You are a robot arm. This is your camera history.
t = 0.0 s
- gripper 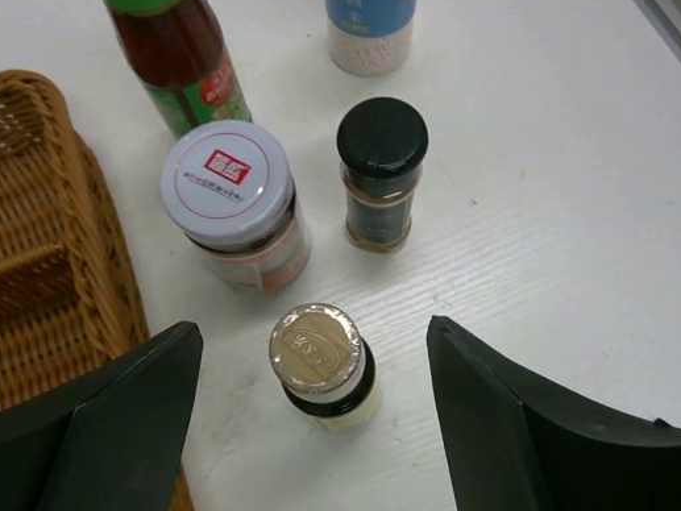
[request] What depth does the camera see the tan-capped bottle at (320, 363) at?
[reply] 162 millimetres
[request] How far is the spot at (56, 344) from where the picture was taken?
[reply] 305 millimetres
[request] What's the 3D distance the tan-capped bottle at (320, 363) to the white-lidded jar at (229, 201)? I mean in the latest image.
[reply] 103 millimetres
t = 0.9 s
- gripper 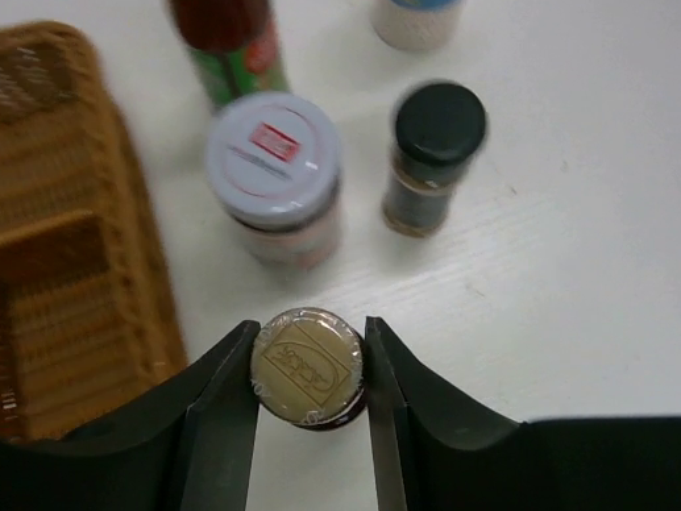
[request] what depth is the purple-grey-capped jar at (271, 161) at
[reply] 229 millimetres
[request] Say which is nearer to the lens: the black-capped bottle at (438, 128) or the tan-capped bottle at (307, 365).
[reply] the tan-capped bottle
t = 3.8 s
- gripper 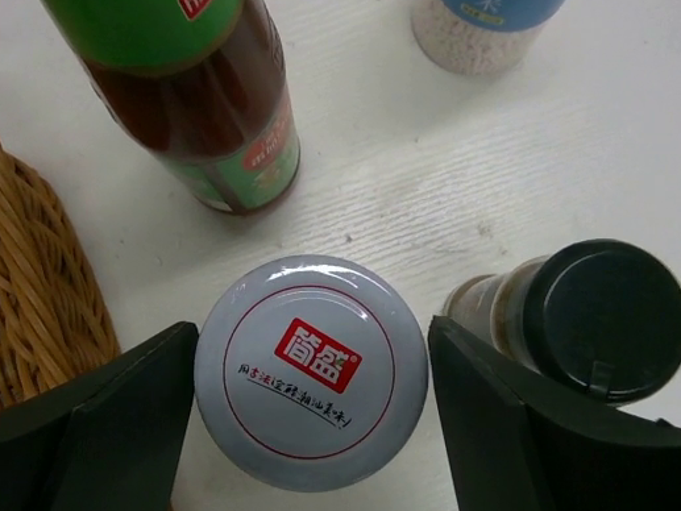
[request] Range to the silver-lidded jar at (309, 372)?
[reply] 133 millimetres
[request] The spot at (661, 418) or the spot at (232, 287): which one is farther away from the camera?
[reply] the spot at (661, 418)
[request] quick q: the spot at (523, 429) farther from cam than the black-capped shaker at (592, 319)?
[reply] no
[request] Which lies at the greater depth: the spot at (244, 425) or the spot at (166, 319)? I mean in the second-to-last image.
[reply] the spot at (166, 319)
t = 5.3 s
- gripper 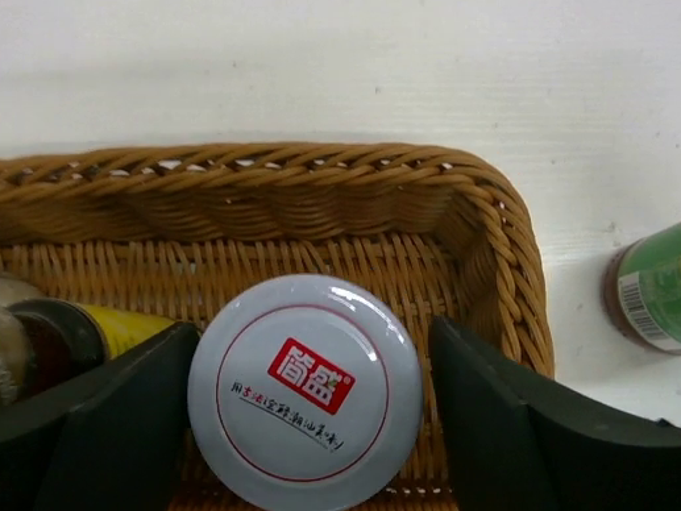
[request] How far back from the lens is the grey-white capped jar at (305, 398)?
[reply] 133 millimetres
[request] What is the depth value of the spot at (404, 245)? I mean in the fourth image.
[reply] 233 millimetres
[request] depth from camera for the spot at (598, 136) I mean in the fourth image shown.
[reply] 257 millimetres
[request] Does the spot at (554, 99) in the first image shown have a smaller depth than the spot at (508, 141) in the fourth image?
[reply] no
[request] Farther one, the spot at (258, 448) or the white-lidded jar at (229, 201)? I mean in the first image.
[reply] the spot at (258, 448)
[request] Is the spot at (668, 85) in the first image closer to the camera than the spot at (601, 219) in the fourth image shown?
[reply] no
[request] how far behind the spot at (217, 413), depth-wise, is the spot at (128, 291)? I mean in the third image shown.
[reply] 96 millimetres
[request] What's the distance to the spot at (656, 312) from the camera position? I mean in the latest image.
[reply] 199 millimetres
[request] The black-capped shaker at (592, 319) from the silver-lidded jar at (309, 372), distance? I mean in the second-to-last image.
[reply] 70 millimetres
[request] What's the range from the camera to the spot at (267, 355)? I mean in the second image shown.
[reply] 128 millimetres
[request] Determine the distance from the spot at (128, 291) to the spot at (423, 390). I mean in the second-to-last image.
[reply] 149 millimetres
